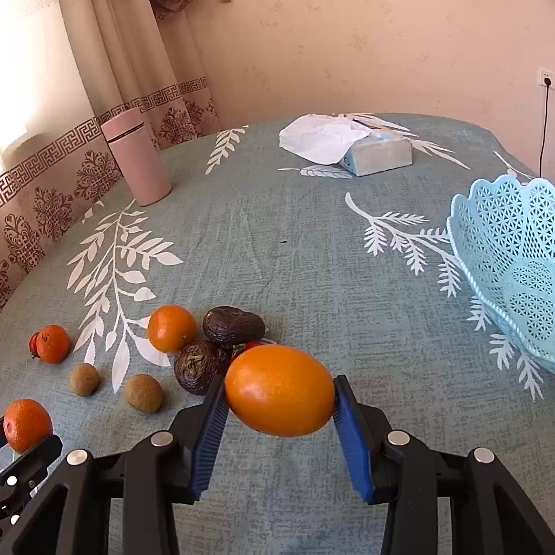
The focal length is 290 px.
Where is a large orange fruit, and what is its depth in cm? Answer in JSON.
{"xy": [279, 390], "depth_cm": 9.8}
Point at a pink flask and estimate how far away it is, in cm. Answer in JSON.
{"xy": [128, 136], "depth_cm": 33.4}
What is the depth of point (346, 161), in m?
0.328
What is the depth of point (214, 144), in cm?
49.5
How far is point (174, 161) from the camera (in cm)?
50.6
